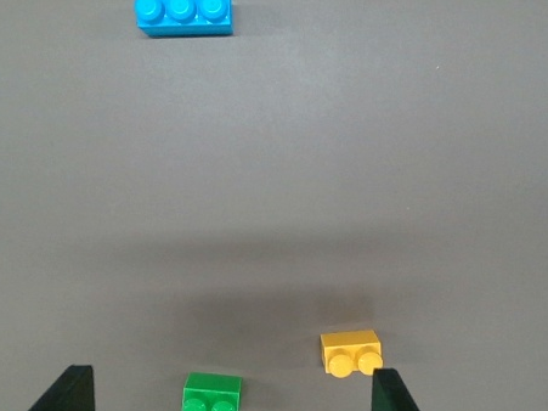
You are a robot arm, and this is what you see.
tool tip to the green two-stud brick, in tool frame
Use inches.
left by 2.0 inches / down by 7.2 inches / forward by 13.3 inches

what in-plane offset gets the end effector aligned with the block @ (181, 12) in the wrist cam view
Use inches.
left by 2.9 inches / up by 8.7 inches

Please tell me the depth of the block @ (181, 12) as seen from the camera. Use inches.
around 18.3 inches

